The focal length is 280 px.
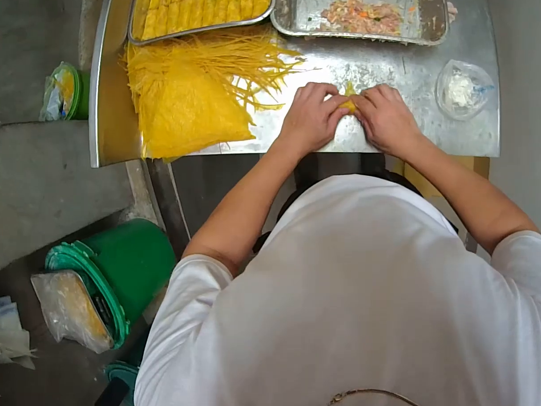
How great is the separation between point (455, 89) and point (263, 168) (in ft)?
1.395

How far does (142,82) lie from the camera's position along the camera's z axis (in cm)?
51.8

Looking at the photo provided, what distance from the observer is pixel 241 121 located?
53.9cm

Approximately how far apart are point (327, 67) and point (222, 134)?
25.3 centimetres

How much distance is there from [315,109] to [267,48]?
0.179 metres

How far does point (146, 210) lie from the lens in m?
1.273

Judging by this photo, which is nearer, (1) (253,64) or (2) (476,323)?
(2) (476,323)

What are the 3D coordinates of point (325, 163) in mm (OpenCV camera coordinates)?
(278, -202, 1361)

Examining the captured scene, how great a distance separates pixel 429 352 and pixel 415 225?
0.175 meters

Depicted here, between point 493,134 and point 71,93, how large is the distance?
1.511 metres

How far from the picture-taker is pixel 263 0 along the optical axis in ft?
1.366

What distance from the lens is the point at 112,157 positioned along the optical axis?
0.488m

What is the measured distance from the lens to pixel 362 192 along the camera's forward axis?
13.75 inches

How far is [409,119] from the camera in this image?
0.414m

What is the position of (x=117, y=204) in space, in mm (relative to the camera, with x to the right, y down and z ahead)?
(-740, 18, 1174)

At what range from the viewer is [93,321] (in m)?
0.718

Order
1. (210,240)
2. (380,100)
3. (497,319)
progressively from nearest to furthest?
1. (497,319)
2. (210,240)
3. (380,100)

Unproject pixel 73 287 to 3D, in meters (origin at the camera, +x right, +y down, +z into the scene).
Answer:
(-0.634, 0.271, 0.674)

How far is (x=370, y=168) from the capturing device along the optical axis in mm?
1212

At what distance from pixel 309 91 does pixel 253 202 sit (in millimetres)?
223

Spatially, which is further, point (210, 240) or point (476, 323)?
point (210, 240)

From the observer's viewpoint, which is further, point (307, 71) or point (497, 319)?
point (307, 71)

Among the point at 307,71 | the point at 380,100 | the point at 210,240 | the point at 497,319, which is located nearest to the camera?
the point at 497,319
